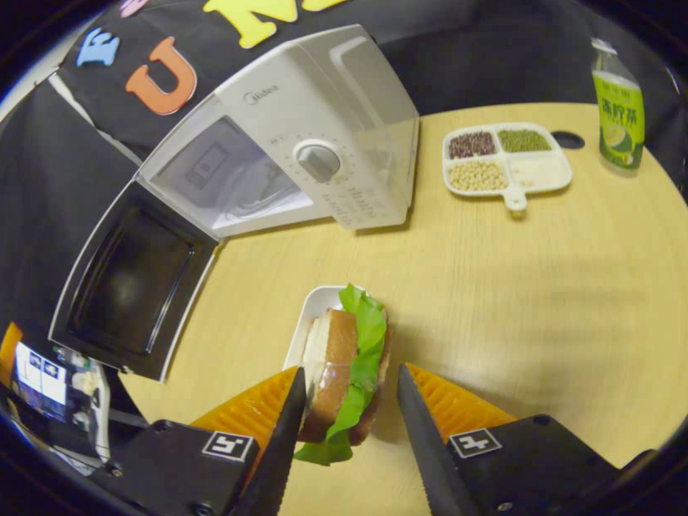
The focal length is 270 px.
Q1. does the microwave near <305, 142> exceed 30 centimetres in distance from the camera
Format: JSON
A1. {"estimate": false}

Q2. does the small white dish near <313, 309> exceed 10 centimetres in distance from the camera
Format: JSON
A2. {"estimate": true}

Q3. does the spot at pixel <277, 299> exceed 22 centimetres in distance from the camera
Format: JSON
A3. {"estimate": true}

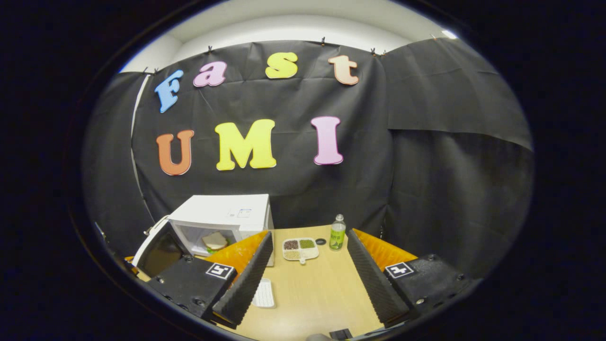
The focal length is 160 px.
Q4. does the sandwich near <214, 240> exceed 80 centimetres in distance from the camera
Format: JSON
A4. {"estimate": false}

Q5. does the microwave oven near <222, 218> exceed 60 centimetres in distance from the camera
Format: JSON
A5. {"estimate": false}

Q6. does the spot at pixel <365, 255> exceed 4.6 centimetres in distance from the camera
Format: JSON
A6. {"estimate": true}

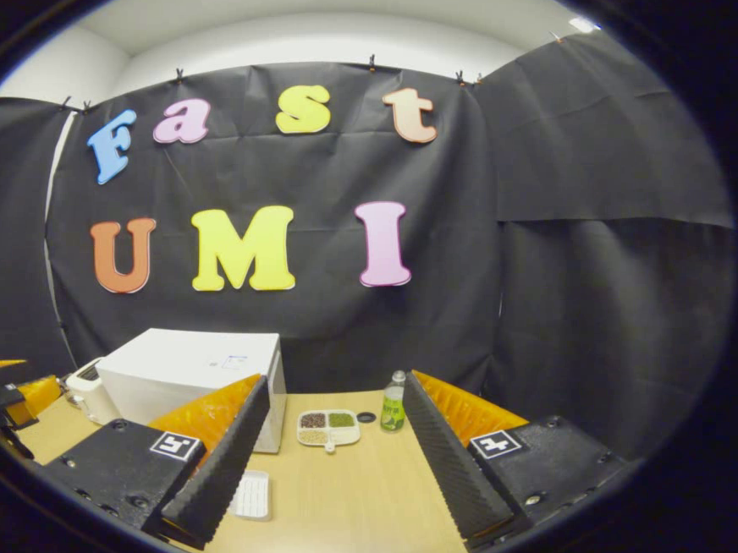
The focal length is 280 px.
Q7. does the green bottle near <393, 403> exceed 30 centimetres in distance from the camera
Format: JSON
A7. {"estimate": true}

Q8. does the food tray near <328, 428> exceed 120 centimetres in distance from the camera
Format: JSON
A8. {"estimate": false}

Q9. does the spot at pixel <387, 321> exceed 200 centimetres in distance from the camera
Format: JSON
A9. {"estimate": false}

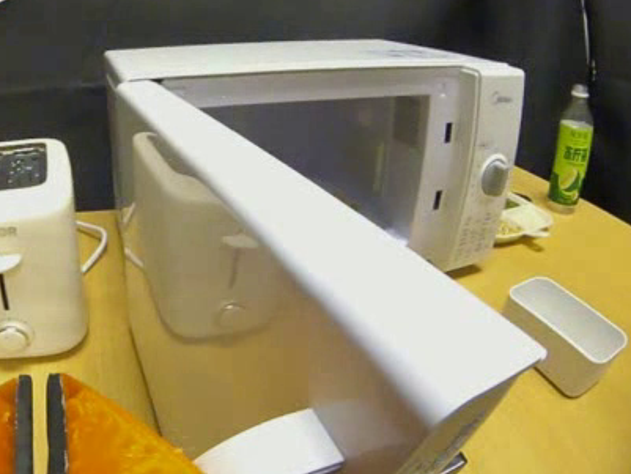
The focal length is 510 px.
Q10. does the white toaster near <2, 246> exceed 50 centimetres in distance from the camera
Format: JSON
A10. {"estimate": false}

Q11. does the white microwave oven near <403, 112> exceed 30 centimetres in distance from the camera
Format: JSON
A11. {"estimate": true}

Q12. does the spot at pixel <430, 392> exceed 7 centimetres in distance from the camera
Format: JSON
A12. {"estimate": true}

